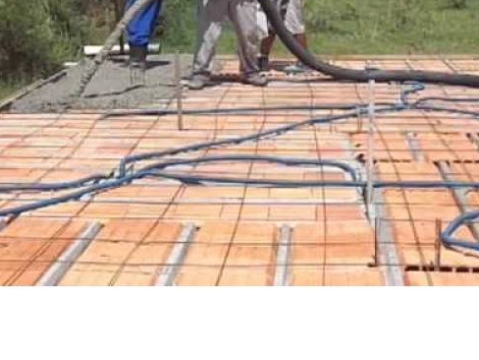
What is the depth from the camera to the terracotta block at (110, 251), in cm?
243.9
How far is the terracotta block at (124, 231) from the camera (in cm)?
261.9
